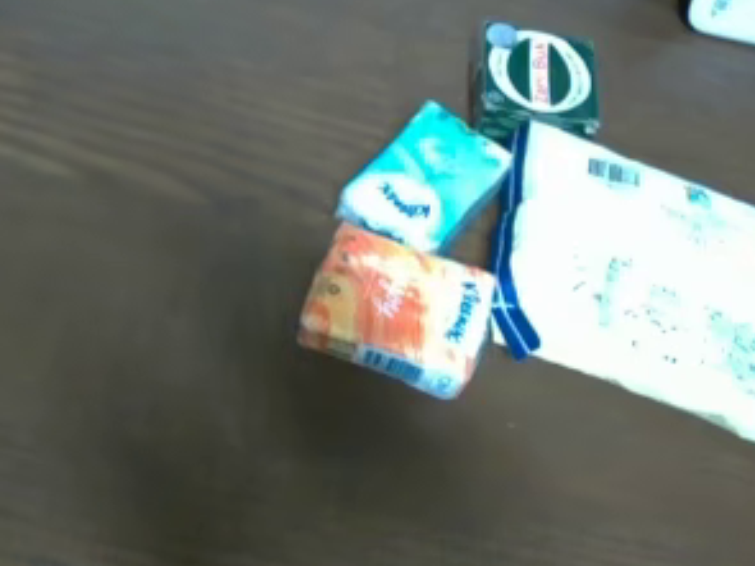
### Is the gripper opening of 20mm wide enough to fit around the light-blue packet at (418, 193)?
no

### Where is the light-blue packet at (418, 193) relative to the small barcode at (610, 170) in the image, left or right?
left

